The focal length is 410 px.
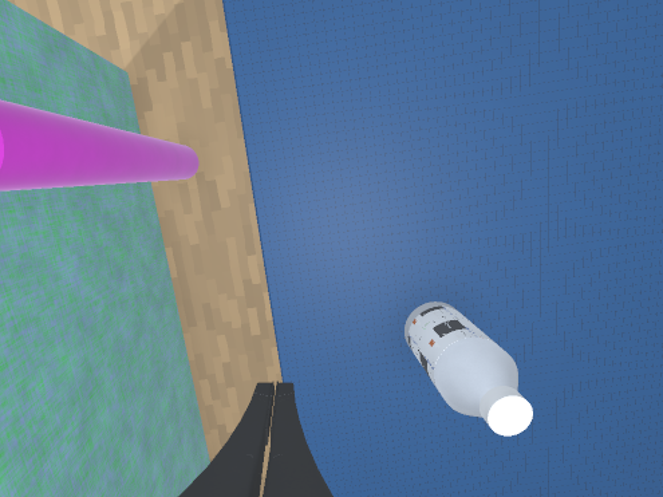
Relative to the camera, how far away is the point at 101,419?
67.4 centimetres

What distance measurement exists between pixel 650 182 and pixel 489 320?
0.20 meters

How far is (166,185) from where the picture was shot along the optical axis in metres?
1.10

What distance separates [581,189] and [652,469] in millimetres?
336

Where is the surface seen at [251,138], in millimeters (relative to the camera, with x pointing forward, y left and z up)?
(384, 76, 101)

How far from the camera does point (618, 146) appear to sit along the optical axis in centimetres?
41.7

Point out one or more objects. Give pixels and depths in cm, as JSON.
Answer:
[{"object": "bottle", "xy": [468, 367], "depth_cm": 31.1}]

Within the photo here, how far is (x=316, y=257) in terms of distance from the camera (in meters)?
0.41

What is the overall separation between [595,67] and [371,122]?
204 millimetres

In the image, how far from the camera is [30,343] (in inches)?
20.80

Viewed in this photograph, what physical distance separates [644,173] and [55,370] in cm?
76.1

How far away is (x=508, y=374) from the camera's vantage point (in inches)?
12.08

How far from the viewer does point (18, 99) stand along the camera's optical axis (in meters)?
0.59

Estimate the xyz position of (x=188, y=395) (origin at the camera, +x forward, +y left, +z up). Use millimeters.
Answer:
(1146, 415, -426)

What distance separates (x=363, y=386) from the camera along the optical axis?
439 millimetres

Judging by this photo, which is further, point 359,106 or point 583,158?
point 583,158
